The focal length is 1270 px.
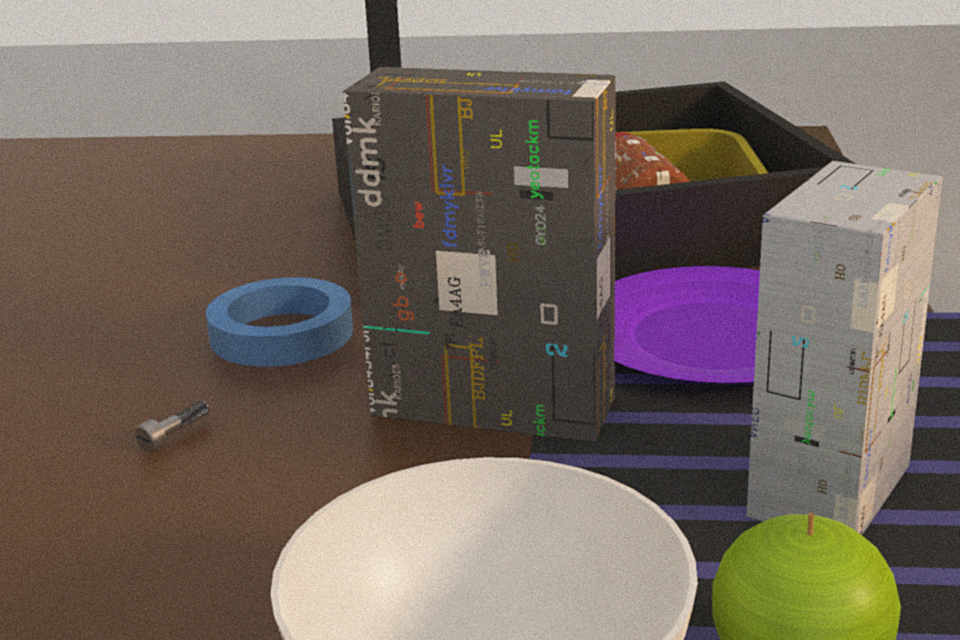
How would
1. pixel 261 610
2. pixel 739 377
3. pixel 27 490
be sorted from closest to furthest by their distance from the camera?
pixel 261 610
pixel 27 490
pixel 739 377

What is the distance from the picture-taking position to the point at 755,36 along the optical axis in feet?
16.07

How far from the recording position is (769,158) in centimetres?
117.7

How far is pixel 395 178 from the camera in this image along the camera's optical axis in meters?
0.76

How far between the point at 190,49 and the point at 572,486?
4776 millimetres

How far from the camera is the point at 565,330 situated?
769mm

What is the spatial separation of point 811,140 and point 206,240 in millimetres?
542

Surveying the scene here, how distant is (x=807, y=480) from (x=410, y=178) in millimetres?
286

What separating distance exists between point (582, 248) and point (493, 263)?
5.7 cm

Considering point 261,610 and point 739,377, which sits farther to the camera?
point 739,377

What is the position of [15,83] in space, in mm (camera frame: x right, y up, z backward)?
(-1711, 871, -4693)

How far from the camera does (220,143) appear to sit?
143.1 centimetres

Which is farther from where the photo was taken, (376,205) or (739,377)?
(739,377)

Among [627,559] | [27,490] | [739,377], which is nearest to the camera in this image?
[627,559]

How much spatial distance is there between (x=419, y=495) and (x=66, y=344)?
43.6cm

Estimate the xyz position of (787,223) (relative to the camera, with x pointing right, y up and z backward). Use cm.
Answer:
(15.3, 4.8, -63.3)

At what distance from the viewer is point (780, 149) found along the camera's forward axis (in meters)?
1.15

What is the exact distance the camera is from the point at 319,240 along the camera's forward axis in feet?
3.74

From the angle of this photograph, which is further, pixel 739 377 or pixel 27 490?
pixel 739 377

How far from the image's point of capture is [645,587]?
594mm

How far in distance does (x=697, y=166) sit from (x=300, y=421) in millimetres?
541

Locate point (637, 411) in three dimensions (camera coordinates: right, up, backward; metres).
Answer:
(0.103, -0.060, -0.830)

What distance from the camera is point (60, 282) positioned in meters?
1.07
